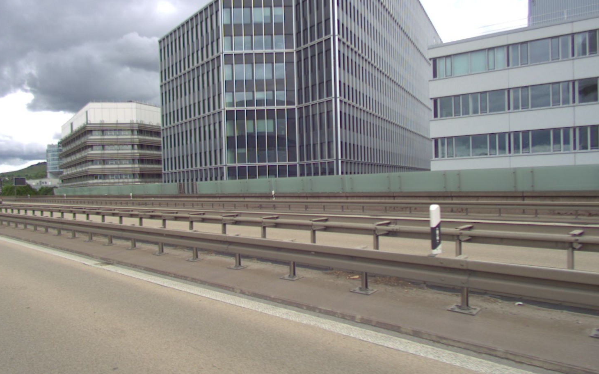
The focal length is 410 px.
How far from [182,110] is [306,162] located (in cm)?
2560

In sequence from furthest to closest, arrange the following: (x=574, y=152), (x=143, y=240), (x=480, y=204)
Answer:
(x=574, y=152) > (x=480, y=204) > (x=143, y=240)

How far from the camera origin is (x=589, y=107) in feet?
113

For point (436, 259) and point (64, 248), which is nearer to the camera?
point (436, 259)

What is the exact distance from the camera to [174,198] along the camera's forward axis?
36.1 m

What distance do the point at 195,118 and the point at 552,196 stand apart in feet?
199

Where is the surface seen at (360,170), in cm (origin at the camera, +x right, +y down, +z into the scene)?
(940, -251, 6496)

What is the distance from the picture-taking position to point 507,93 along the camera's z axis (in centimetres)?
3708

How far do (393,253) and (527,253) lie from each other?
2.54m

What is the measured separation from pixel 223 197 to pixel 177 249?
22215mm

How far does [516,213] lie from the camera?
18.8 meters

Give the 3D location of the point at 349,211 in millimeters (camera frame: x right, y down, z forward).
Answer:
(2854, 1376, 24227)

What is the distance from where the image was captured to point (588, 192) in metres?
17.1

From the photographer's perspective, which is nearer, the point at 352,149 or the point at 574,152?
the point at 574,152

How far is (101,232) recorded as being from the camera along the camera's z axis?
1024 centimetres

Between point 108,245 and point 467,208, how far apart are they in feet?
48.9

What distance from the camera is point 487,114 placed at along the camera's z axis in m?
37.7

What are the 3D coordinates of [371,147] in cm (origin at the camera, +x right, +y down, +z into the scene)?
(1212, -663, 7085)

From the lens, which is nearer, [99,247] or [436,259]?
[436,259]

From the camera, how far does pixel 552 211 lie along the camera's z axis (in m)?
17.9

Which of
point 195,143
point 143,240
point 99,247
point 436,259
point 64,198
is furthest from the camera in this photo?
point 195,143

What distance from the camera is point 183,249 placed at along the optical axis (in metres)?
9.49

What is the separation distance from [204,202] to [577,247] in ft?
91.9
